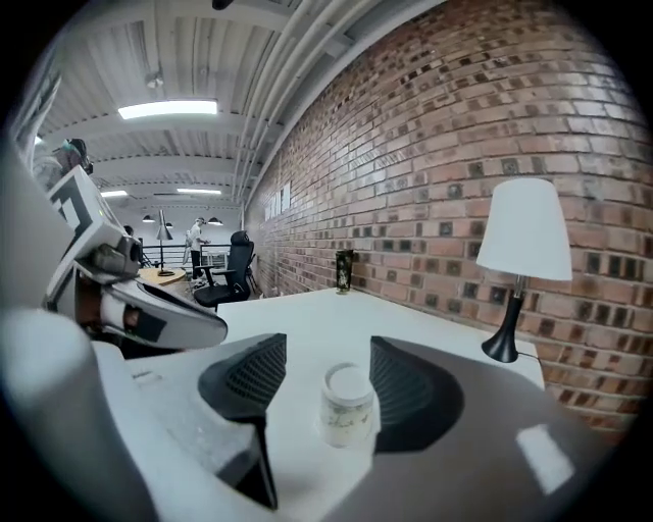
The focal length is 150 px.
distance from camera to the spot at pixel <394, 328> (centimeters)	39.9
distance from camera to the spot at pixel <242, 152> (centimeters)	229.5
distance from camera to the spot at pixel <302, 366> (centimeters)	25.8
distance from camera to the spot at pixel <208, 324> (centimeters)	10.7
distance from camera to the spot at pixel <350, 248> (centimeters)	80.5
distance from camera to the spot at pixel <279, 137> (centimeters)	203.9
